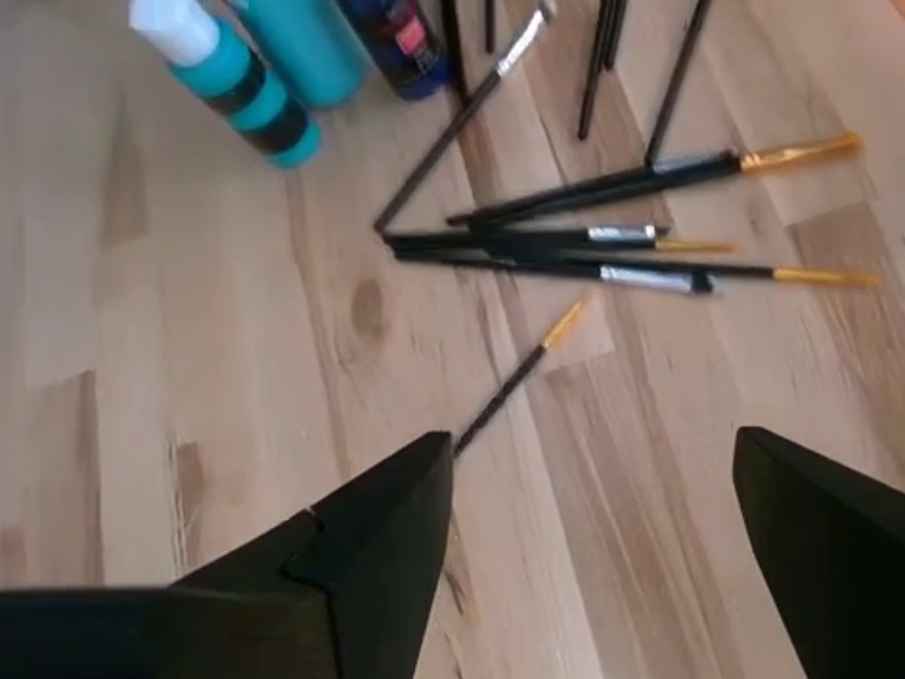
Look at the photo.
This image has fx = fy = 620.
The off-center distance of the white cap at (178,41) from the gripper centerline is 16 centimetres to the left.
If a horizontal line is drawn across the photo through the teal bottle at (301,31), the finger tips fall below it.
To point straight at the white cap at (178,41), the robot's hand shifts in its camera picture up.
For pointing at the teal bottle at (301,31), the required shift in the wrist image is up.
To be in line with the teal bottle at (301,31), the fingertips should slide 13 centimetres to the left.
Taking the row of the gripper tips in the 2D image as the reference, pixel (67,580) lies below it.
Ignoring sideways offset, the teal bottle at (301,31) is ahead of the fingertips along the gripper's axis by 23 centimetres.
